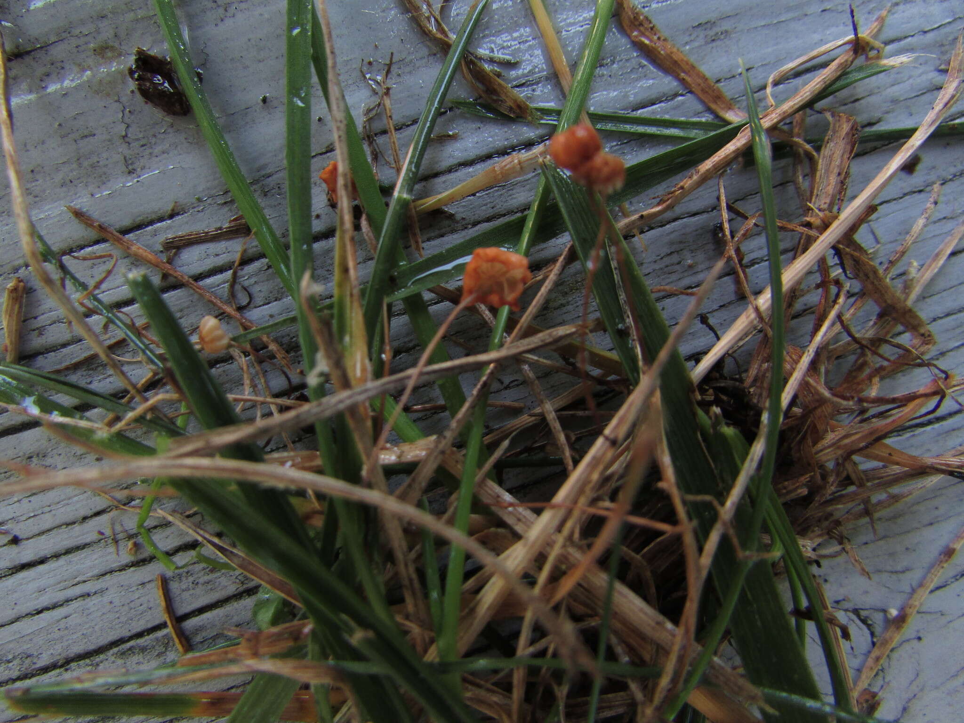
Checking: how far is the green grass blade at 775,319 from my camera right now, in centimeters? 7.8
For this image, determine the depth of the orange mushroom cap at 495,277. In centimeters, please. 7.9
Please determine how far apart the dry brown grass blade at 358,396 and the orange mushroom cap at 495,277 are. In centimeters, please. 2.4
